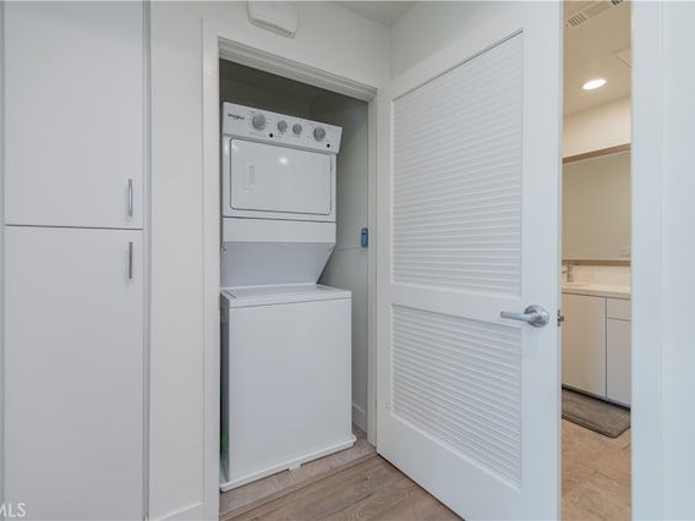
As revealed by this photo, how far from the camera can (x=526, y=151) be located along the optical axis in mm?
1164

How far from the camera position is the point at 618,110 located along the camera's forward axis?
8.89 feet

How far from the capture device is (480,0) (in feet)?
4.48

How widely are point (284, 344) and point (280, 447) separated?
0.54 meters

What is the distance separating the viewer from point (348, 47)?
172cm

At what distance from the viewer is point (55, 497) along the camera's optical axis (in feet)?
3.61

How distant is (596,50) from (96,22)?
2566 millimetres

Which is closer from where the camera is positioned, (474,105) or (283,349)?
(474,105)

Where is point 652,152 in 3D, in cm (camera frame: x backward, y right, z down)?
(-93, 83, -29)

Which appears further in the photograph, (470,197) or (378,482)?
(378,482)

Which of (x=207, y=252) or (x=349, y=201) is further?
(x=349, y=201)

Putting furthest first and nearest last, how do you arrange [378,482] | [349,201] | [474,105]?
[349,201], [378,482], [474,105]

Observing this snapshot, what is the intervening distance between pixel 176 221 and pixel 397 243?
1.04 metres

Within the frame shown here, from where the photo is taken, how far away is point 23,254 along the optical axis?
3.44 feet

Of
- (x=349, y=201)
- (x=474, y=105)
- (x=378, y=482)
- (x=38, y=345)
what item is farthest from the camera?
(x=349, y=201)

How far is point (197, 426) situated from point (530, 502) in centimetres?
127

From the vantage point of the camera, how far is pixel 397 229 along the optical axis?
5.70 feet

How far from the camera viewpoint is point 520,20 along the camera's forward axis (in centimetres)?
117

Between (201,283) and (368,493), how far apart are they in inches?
49.0

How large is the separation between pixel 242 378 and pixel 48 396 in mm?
729

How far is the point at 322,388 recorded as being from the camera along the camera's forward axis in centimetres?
183

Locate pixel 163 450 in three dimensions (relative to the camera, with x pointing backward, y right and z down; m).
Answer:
(-1.27, -0.72, 0.75)

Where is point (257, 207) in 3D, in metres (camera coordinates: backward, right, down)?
(-1.75, -0.48, -0.29)
